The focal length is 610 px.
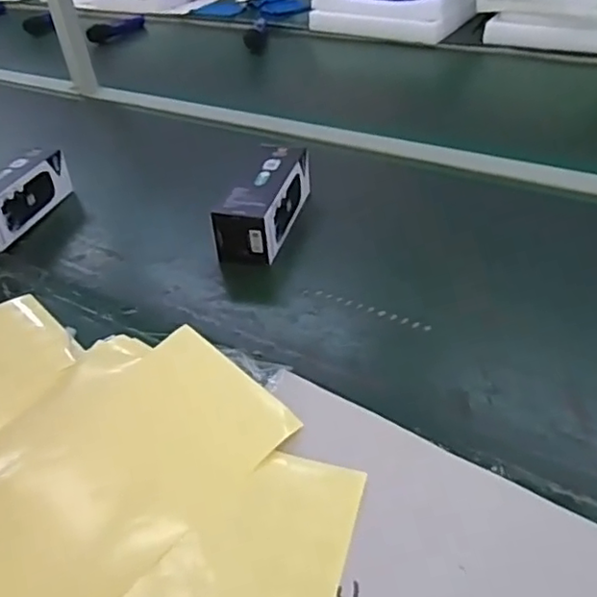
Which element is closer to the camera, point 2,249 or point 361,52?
point 2,249

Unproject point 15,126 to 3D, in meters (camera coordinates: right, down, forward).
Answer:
(-0.653, -0.398, 1.371)

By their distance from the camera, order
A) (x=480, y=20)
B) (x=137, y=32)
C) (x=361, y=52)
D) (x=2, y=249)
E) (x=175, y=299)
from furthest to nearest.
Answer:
(x=137, y=32), (x=361, y=52), (x=480, y=20), (x=2, y=249), (x=175, y=299)

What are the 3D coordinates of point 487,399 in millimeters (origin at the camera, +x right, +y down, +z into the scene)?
(185, 98, 603)

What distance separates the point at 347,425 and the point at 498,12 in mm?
1206

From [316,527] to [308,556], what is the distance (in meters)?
0.023

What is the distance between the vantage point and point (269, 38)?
1.596 m

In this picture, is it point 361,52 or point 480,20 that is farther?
point 361,52

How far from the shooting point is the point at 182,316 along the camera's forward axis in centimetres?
71.5

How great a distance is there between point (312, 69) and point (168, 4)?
63.6 centimetres

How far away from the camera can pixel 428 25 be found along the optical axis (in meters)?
1.460

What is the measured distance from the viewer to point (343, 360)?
659 millimetres

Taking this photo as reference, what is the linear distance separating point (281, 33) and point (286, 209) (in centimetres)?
96.8

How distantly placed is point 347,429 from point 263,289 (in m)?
0.278

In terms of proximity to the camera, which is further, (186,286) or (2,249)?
(2,249)

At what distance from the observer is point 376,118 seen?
64.42 inches

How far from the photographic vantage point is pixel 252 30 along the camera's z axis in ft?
5.174

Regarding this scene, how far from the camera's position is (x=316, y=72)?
1623 mm

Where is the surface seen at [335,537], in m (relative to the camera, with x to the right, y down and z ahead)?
(0.028, 0.187, 0.480)

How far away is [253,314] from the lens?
712 mm

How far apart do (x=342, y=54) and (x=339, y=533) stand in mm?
1388

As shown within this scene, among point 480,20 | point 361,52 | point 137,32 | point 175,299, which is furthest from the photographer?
point 137,32

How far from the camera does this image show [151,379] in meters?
0.615
